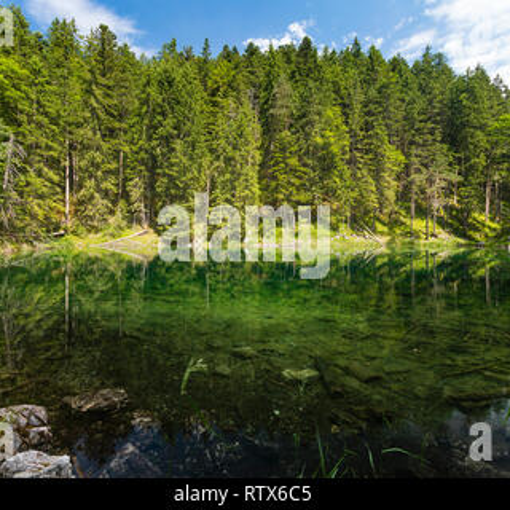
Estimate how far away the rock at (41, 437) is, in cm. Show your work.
Endpoints: (27, 436), (52, 436)
Real size ≈ 31.5 cm
Apparent size = 52 - 27 = 25 px
Focal length ≈ 310 px
Distance = focal length * real size / apparent size = 310 * 31.5 / 25 = 390.6 cm
